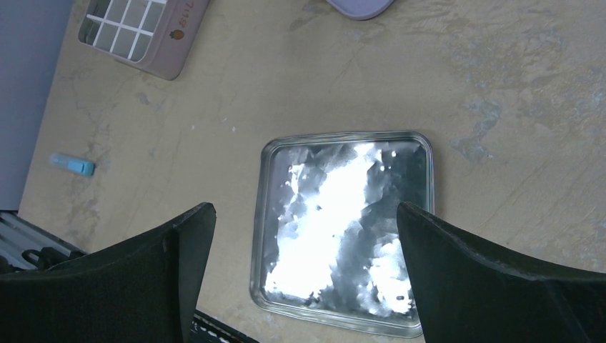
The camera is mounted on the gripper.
Q1. Which is nearer in depth, point <186, 311> or point <389, 254>?
A1. Point <186, 311>.

Q2. I want to know how far point <125, 20> is from the camera.
A2. Roughly 44.3 cm.

Q3. Compute the depth of point <180, 66> in camera coordinates.
A3. Roughly 44.9 cm.

Q4. Between point <225, 291> and point <562, 94>, which is further from where the shot was taken?
A4. Point <225, 291>.

Q5. How far apart are point <186, 311> and point <125, 20> in real space, point to point?
A5. Roughly 48.3 cm.

